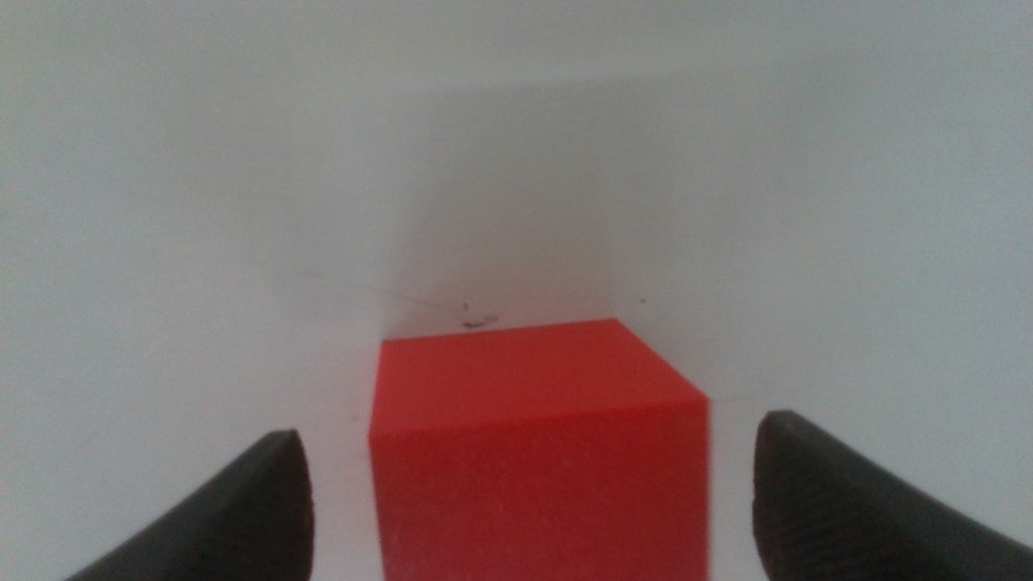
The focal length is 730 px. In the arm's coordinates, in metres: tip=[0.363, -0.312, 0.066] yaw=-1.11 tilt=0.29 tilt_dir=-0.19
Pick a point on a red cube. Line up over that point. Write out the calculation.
Red cube: pixel (539, 428)
Where the gripper would land: (547, 469)
Gap right in the image ≈ -0.003 m
Gap up in the image ≈ 0.012 m
Image right, in the arm's axes = (cos(yaw), sin(yaw)) = (cos(-1.11), sin(-1.11)) = (0.445, -0.896)
Image up, in the arm's axes = (-sin(yaw), cos(yaw)) = (0.896, 0.445)
Move = gap right · image right + gap up · image up = -0.003 · (0.445, -0.896) + 0.012 · (0.896, 0.445) = (0.009, 0.008) m
Goal = tip + move = (0.363, -0.312) + (0.009, 0.008) = (0.372, -0.304) m
Distance to move = √(0.009² + 0.008²) = 0.012 m
Lined up already (within 0.02 m)? 0.012 < 0.02, so yes
